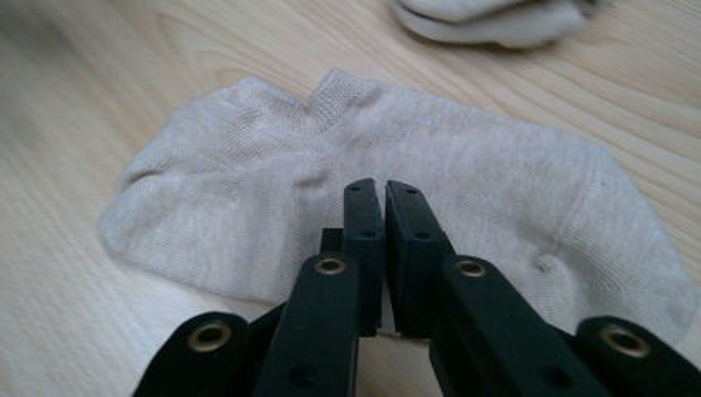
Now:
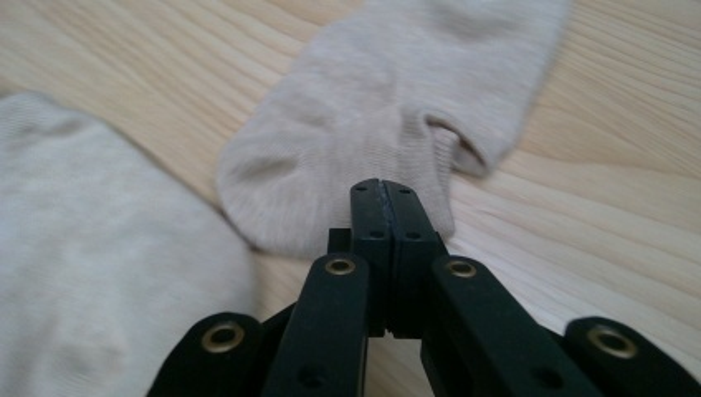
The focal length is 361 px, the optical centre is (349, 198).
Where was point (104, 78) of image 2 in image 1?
[313, 37]
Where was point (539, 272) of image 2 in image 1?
out of view
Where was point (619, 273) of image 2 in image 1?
out of view
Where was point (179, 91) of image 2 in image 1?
[384, 57]
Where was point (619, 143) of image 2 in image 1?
out of view
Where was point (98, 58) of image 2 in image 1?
[305, 19]
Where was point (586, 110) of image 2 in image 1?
out of view
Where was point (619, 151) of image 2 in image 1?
out of view
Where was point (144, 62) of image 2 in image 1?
[348, 26]
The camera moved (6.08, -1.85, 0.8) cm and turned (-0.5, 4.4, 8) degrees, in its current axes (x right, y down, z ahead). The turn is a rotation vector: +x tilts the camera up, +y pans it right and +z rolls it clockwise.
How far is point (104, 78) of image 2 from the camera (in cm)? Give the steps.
Same point in image 1: (313, 37)
Lens distortion: small
With the camera's turn undone = (313, 37) rotated by (0.5, -4.4, -8) degrees = (262, 40)
Parallax in x = 262 − 104 = 158 px
Pixels from centre = 262 − 349 = -87 px
Depth = (focal length × move right − pixels from centre × move ahead) / parallax = (361 × 6.08 − (-87) × 0.8) / 158 = (2194.88 − (-69.6)) / 158 = 2264.48 / 158 = 14.3 cm
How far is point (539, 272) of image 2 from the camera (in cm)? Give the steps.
Same point in image 1: out of view, so can't triangulate
Estimated depth ≈ 11.1 cm
